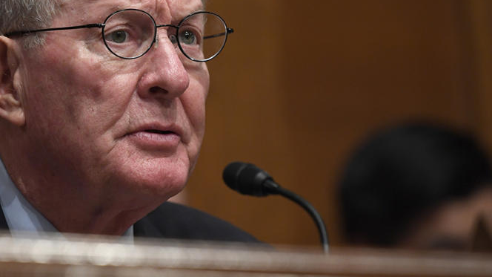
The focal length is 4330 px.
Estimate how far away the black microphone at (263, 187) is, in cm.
335.6
